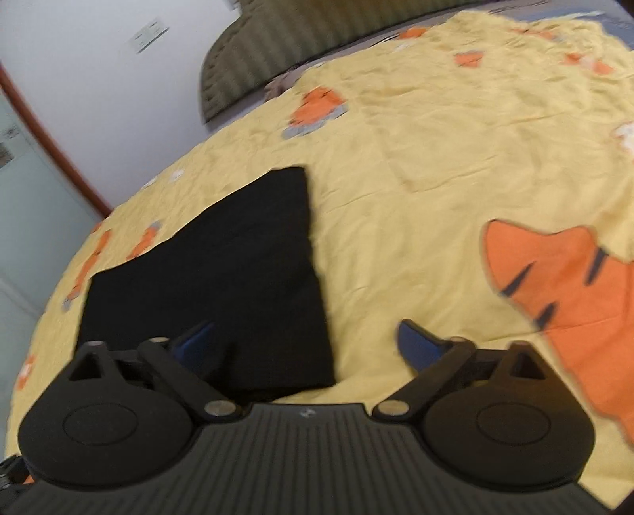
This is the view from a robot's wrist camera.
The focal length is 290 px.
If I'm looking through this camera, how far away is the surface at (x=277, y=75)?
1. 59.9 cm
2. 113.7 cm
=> 2. 113.7 cm
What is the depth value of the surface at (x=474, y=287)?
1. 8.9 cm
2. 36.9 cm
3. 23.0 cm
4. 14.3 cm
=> 4. 14.3 cm
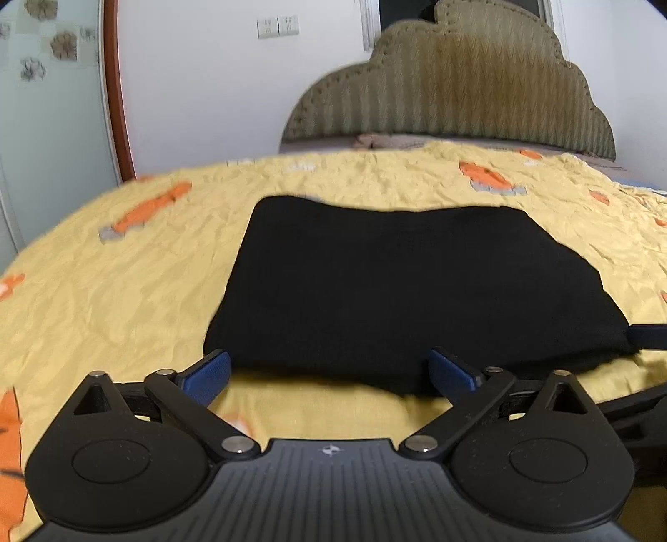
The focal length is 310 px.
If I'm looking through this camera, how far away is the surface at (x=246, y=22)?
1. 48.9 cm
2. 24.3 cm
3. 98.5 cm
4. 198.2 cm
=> 3. 98.5 cm
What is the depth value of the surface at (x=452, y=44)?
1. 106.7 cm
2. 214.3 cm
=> 1. 106.7 cm
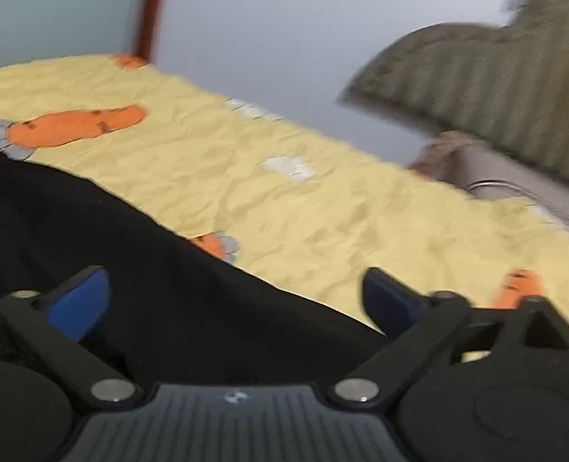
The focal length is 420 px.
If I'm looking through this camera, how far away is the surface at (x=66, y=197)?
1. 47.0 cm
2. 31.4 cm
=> 2. 31.4 cm
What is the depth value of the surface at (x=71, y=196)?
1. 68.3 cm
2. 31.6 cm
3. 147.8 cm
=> 2. 31.6 cm
